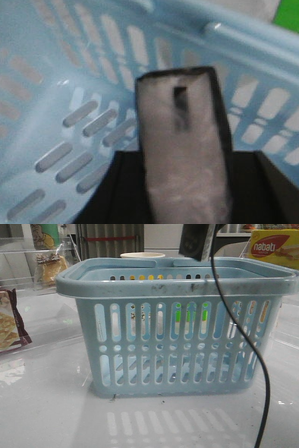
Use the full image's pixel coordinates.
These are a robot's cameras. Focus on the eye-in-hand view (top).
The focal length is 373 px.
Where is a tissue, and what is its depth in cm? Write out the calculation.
Location: (183, 149)
Opposite edges: (145, 177), (226, 166)
Size in the image = sqrt((226 - 145)^2 + (177 - 166)^2) = 82 px
Physical size ≈ 2.1 cm
Depth = focal length * physical size / size in the image = 373 * 2.1 / 82 = 9.6 cm
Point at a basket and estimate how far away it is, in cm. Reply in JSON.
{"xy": [169, 8], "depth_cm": 20.4}
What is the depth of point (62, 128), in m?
0.36
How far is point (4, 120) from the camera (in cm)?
32.7
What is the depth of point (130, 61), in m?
0.28
